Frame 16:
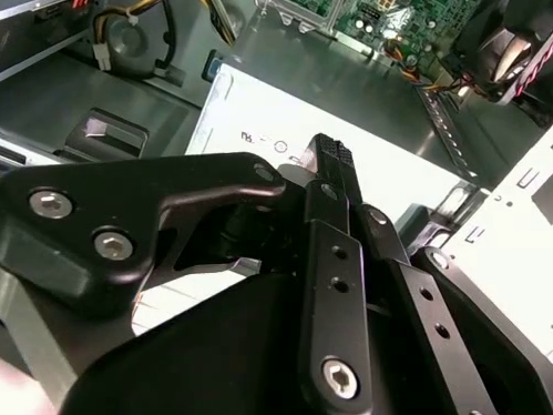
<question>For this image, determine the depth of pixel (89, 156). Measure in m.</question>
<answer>0.229</answer>
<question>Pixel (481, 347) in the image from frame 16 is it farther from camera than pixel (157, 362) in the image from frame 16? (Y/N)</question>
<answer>Y</answer>
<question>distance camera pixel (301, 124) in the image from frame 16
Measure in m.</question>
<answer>0.206</answer>
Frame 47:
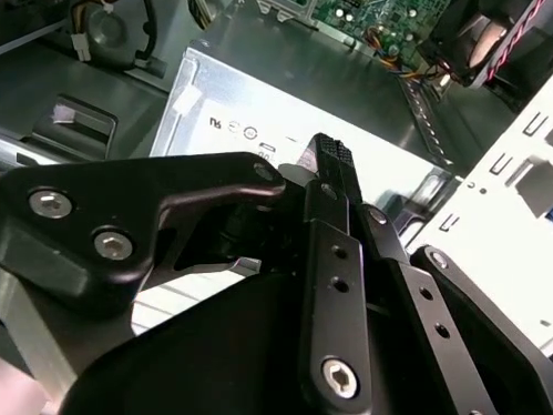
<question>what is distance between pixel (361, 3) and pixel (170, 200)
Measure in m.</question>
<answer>0.262</answer>
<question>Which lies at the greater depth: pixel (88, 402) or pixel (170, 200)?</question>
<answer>pixel (170, 200)</answer>
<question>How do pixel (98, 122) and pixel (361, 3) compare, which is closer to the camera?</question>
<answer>pixel (98, 122)</answer>
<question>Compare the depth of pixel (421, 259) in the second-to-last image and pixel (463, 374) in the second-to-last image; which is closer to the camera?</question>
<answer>pixel (463, 374) in the second-to-last image</answer>
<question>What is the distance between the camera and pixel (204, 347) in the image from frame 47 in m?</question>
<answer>0.070</answer>
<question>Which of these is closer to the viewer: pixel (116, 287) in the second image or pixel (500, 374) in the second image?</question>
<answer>pixel (116, 287) in the second image</answer>
